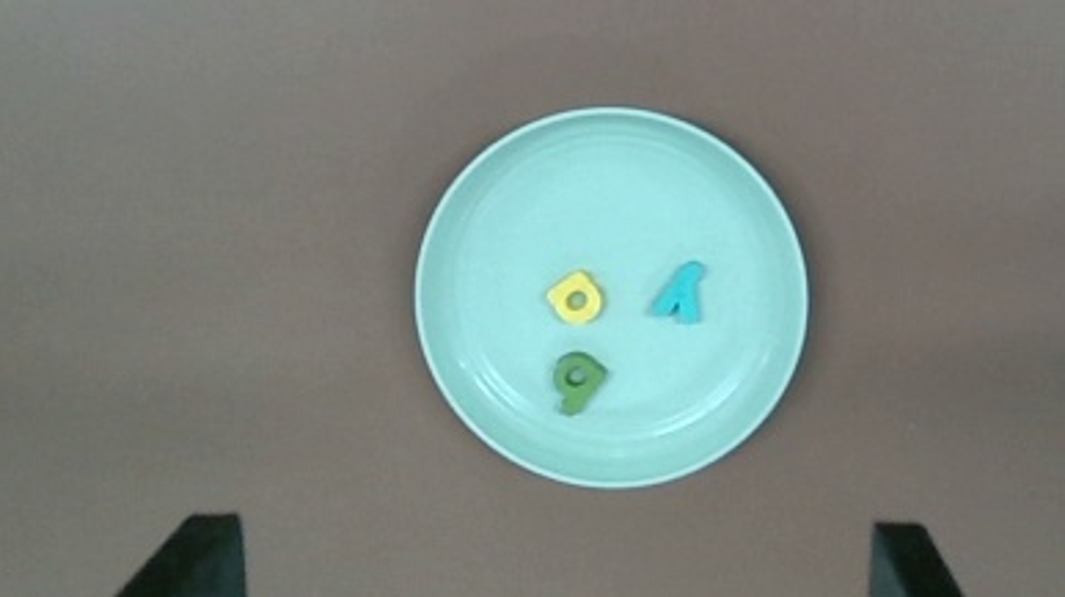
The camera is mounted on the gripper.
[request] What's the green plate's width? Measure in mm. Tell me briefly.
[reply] The green plate is roughly 199mm across.
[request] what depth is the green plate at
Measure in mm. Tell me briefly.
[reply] The camera depth at the green plate is 549mm.
